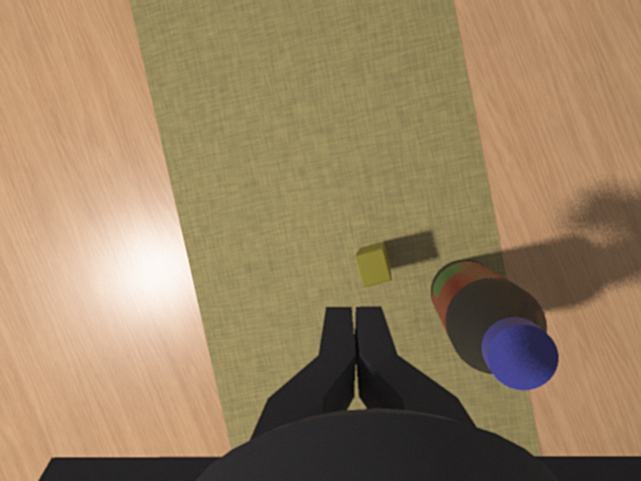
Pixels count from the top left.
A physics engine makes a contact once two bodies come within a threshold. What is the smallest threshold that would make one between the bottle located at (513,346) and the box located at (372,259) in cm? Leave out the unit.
3.3
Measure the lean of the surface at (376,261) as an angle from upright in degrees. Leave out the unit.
90
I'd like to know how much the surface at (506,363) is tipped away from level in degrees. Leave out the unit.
0
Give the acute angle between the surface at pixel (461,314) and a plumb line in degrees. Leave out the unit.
23
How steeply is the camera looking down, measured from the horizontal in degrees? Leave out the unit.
80
